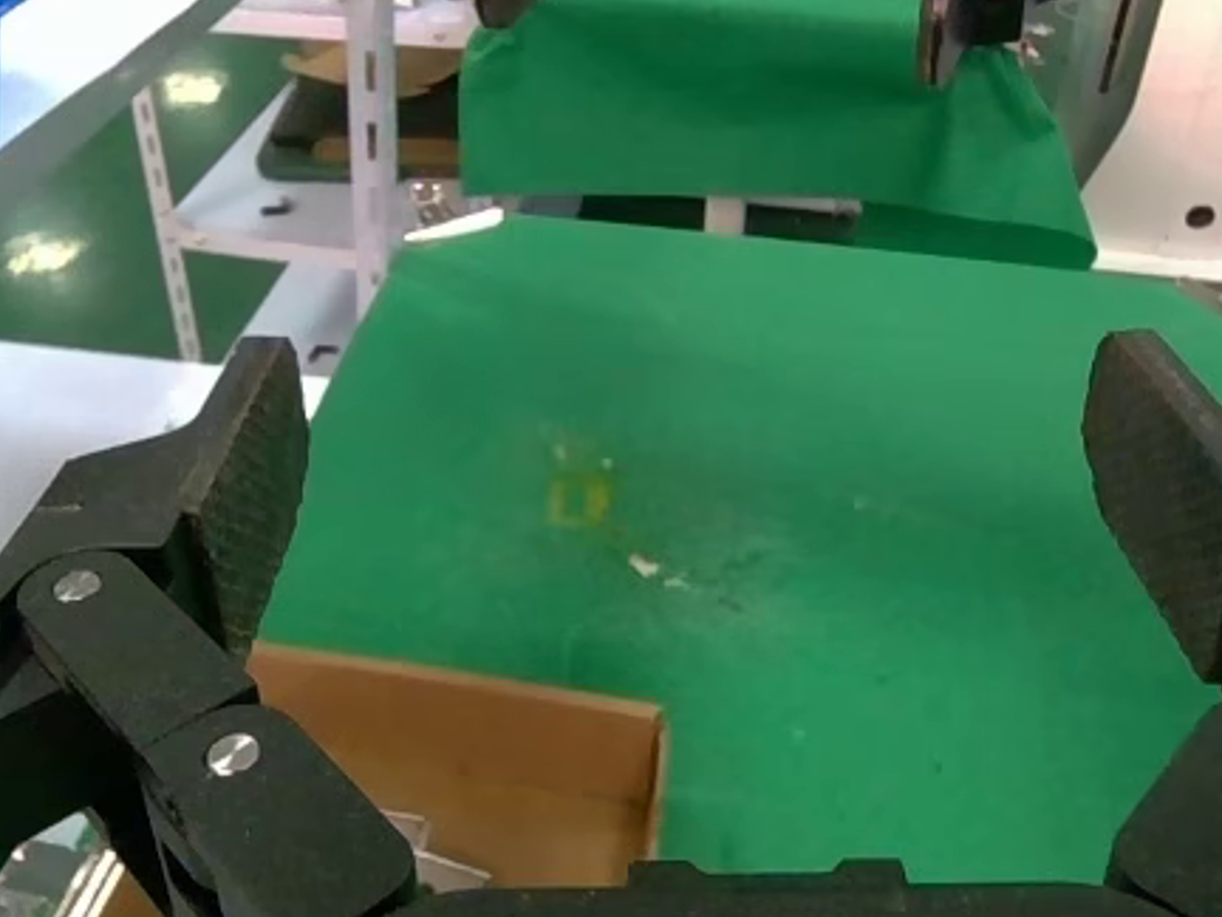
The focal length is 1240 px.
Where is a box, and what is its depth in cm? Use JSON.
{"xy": [519, 759], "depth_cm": 51.0}
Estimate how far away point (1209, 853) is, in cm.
7.7
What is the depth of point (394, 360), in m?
0.75
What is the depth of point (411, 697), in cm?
50.4
